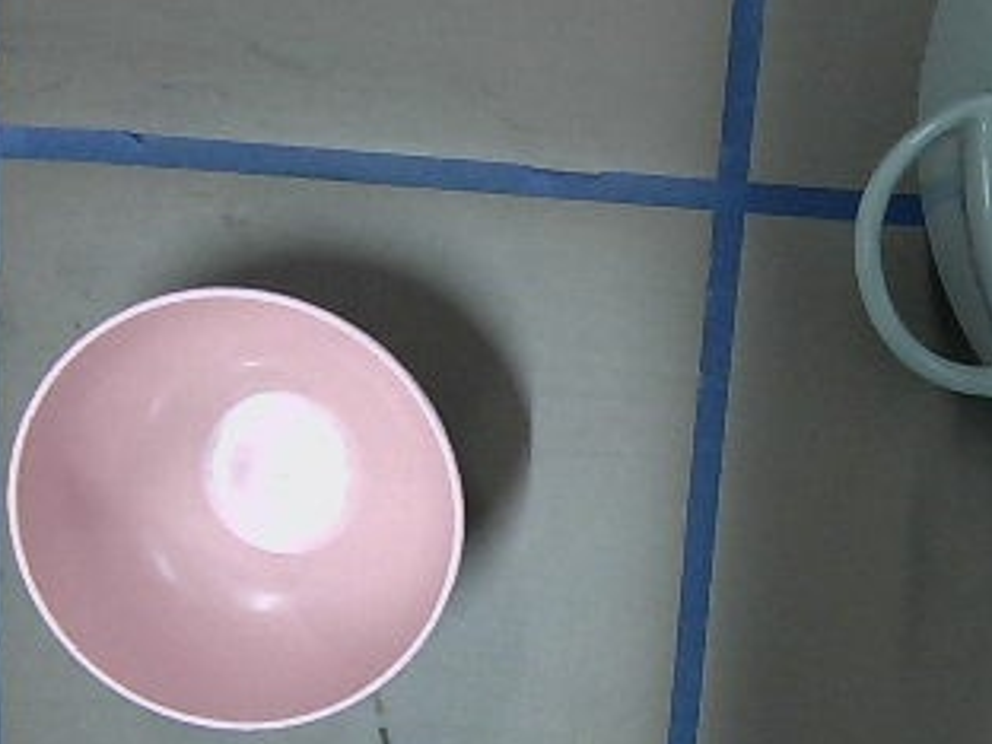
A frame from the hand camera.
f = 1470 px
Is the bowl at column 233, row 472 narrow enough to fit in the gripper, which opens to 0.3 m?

Yes.

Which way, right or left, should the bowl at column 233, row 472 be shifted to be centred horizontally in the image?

right

